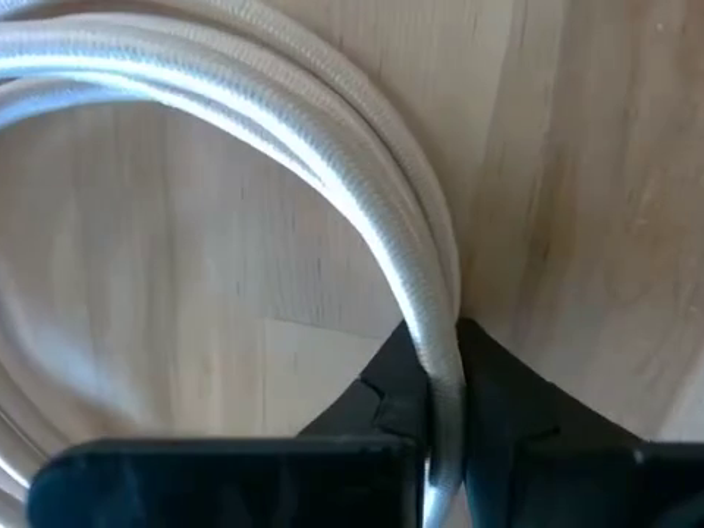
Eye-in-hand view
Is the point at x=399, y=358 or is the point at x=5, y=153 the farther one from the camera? the point at x=5, y=153
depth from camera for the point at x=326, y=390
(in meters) 0.114 m
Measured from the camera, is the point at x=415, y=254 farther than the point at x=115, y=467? yes
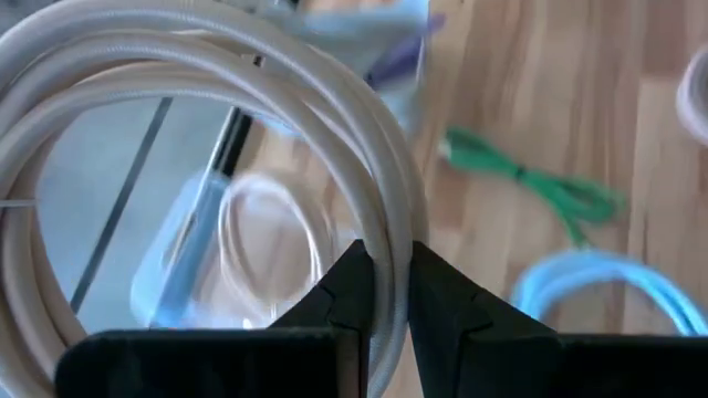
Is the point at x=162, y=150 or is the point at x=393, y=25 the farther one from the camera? the point at x=162, y=150
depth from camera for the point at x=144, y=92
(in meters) 0.099 m
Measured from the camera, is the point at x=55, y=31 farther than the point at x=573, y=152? no
